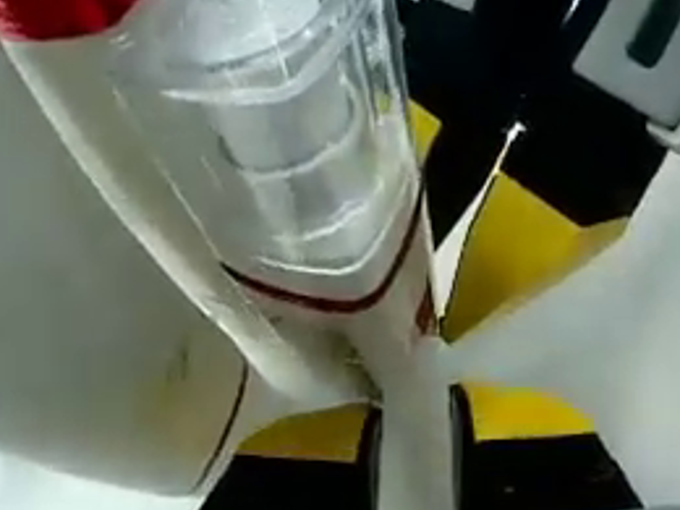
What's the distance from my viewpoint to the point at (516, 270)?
~99 mm.
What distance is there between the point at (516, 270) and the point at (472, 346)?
~59 mm.
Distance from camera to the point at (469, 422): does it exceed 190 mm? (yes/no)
No.
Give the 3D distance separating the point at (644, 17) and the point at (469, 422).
~72 mm.
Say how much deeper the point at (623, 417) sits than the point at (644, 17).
~62 mm.
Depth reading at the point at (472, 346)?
~152 mm.
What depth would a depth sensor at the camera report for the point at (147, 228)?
~89 mm.
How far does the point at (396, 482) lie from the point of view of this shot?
~138 mm.
